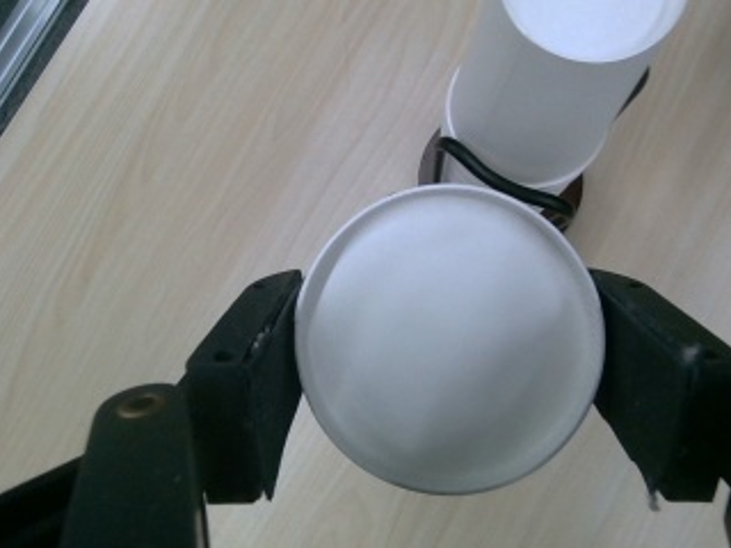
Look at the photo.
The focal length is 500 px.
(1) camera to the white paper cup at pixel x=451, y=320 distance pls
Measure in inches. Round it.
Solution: 3 in
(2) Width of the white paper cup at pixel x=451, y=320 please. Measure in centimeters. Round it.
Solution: 5 cm
